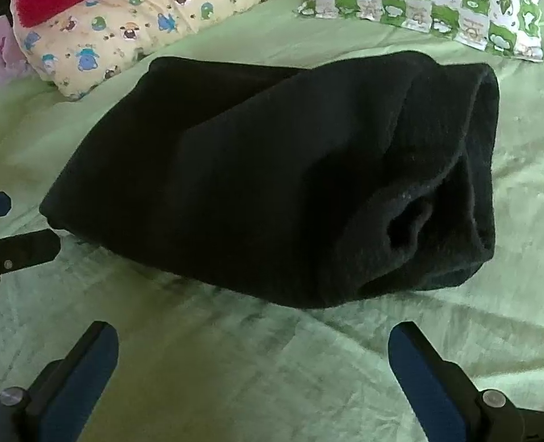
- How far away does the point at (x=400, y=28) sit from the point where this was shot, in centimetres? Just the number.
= 36.2
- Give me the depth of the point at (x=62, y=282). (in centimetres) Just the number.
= 18.1
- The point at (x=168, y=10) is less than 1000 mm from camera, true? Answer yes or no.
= yes
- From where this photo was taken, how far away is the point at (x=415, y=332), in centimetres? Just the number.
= 10.0
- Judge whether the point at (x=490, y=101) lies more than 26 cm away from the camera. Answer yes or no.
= no
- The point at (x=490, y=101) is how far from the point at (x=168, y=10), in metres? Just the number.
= 0.479
